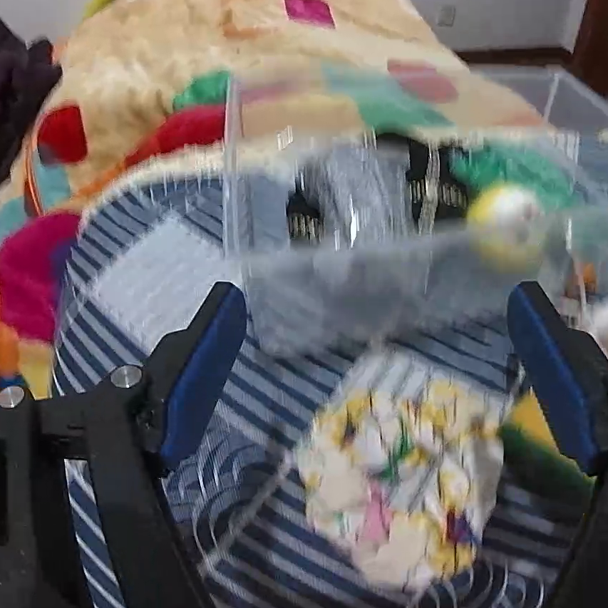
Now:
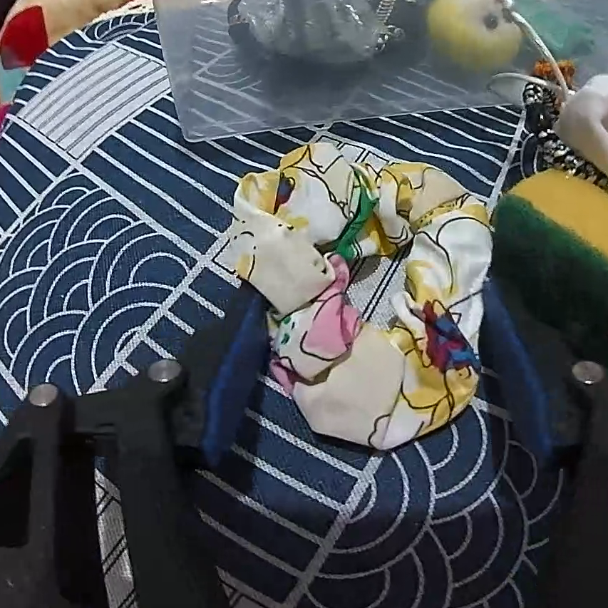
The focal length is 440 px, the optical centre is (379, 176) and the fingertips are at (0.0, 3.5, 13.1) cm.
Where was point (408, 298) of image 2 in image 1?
[435, 496]
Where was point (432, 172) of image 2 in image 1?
[462, 399]
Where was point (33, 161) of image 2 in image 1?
[111, 345]
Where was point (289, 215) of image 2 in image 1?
[351, 452]
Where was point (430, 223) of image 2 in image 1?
[457, 445]
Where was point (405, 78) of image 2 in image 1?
[445, 284]
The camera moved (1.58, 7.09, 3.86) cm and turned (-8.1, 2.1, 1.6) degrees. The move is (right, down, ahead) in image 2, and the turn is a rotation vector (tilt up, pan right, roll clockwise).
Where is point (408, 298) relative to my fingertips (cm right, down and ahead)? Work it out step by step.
In image 1: (435, 496)
Lens distortion: too large to triangulate
Depth by eye: about 11.4 cm
Right of the camera = (x - centre x) * depth / focal length = (408 - 379) * 11.4 / 440 = 0.8 cm
Down from the camera = (y - centre y) * depth / focal length = (298 - 176) * 11.4 / 440 = 3.2 cm
From the fingertips = (right, down, depth) - fingertips = (0.8, 3.2, 11.4) - (0.0, 3.5, 13.1) = (0.8, -0.3, -1.7) cm
Would the fingertips close on that exact spot? yes
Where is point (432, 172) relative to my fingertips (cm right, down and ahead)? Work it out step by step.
In image 1: (462, 399)
Lens distortion: too large to triangulate
Depth by eye: about 14.4 cm
Right of the camera = (x - centre x) * depth / focal length = (432 - 379) * 14.4 / 440 = 1.7 cm
Down from the camera = (y - centre y) * depth / focal length = (172 - 176) * 14.4 / 440 = -0.1 cm
From the fingertips = (right, down, depth) - fingertips = (1.7, -0.1, 14.4) - (0.0, 3.5, 13.1) = (1.7, -3.6, 1.3) cm
Would the fingertips close on that exact spot? no
